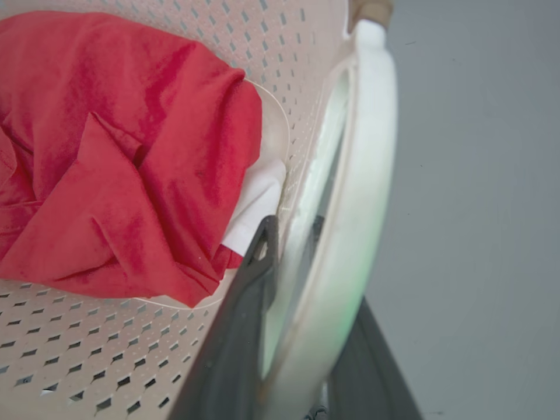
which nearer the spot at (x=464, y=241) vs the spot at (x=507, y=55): spot at (x=464, y=241)
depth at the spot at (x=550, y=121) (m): 0.47
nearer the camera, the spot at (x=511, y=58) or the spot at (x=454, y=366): spot at (x=454, y=366)
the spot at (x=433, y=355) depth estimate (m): 0.36
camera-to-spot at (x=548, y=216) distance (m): 0.40
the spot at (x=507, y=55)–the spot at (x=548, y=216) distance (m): 0.29
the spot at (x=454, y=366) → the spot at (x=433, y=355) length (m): 0.03
